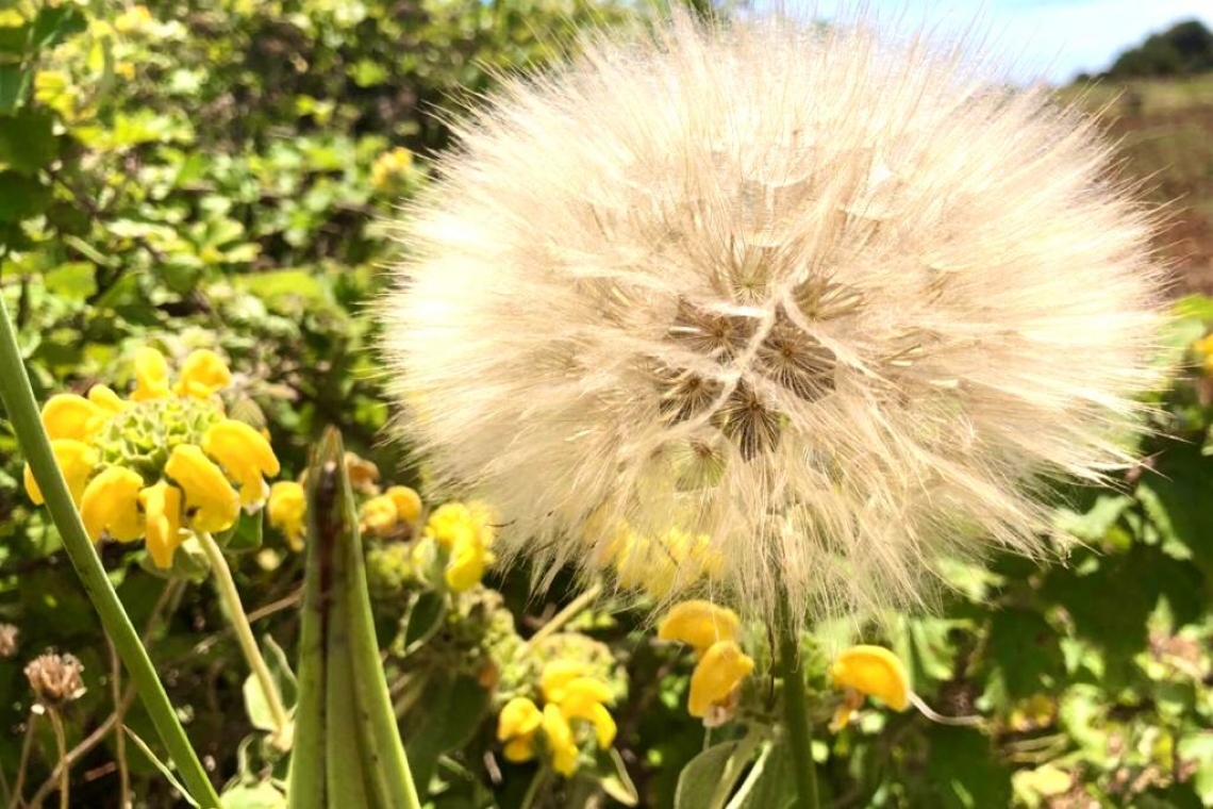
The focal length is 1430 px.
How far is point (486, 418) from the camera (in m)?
0.372
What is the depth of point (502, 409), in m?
0.370
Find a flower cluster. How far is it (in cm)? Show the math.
Location: (156, 456)
Opposite edges: (26, 468), (276, 461)
Apparent size = sqrt((276 - 26)^2 + (468 - 461)^2) = 250 px
Physical size: about 6.3 cm
Distance = focal length * physical size / apparent size = 1430 * 6.3 / 250 = 36.0 cm
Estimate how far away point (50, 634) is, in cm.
47.4
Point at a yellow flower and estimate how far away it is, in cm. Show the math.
Location: (162, 522)
Opposite edges: (161, 480), (165, 567)
Apparent size = sqrt((165 - 161)^2 + (567 - 480)^2) = 87 px
Physical size: about 2.1 cm
Distance = focal length * physical size / apparent size = 1430 * 2.1 / 87 = 34.5 cm
